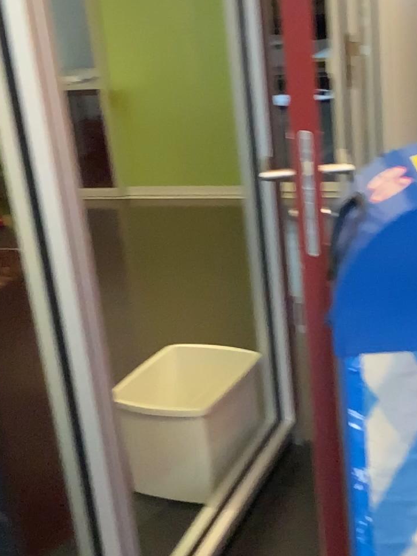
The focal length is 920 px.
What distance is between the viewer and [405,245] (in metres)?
1.28

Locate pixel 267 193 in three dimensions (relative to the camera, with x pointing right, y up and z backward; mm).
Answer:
(165, 232, -2543)

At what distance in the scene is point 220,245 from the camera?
258 cm

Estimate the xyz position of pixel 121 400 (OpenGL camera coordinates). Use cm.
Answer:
(-23, -33, -247)

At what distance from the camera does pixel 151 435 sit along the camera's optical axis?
2.50m

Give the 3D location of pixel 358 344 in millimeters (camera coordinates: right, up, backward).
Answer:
(220, -98, -1338)

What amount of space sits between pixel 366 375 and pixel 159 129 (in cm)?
118

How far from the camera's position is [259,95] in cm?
244

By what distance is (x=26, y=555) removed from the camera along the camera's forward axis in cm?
228

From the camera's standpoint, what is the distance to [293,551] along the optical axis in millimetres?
2298

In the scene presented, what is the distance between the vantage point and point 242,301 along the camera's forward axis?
267 centimetres

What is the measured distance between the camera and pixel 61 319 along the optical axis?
1.61 metres

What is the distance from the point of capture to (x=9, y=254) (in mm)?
2287
